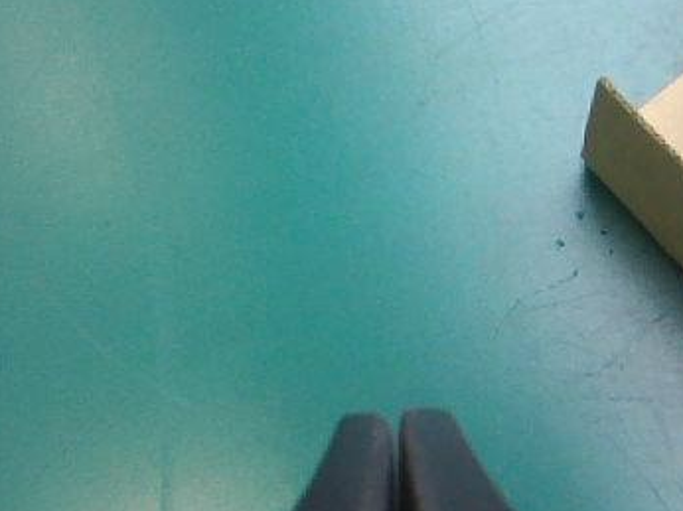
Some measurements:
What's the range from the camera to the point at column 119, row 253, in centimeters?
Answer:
41.1
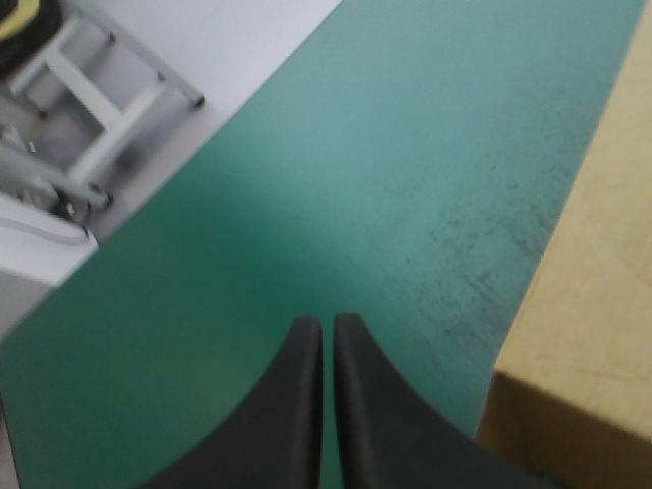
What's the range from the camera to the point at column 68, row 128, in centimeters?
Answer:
254.1
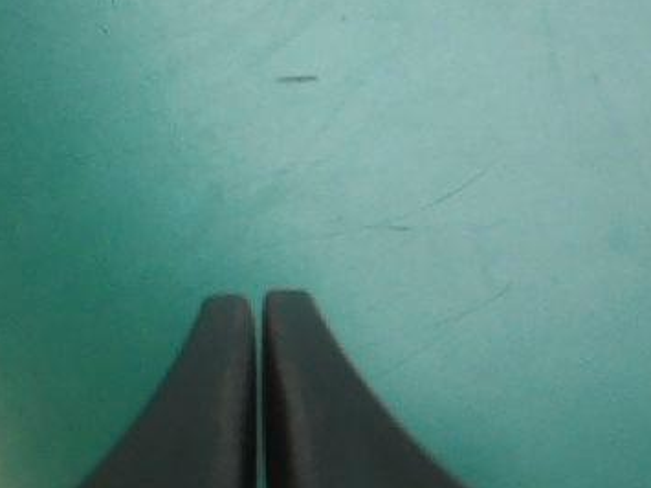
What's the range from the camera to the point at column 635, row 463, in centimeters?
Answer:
20.6
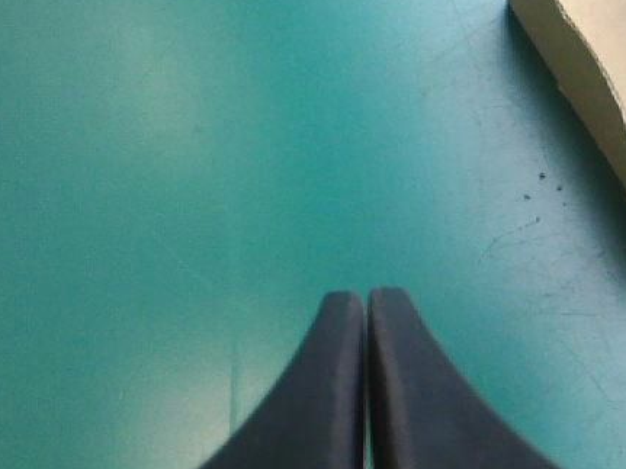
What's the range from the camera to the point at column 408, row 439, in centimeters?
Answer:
7.7
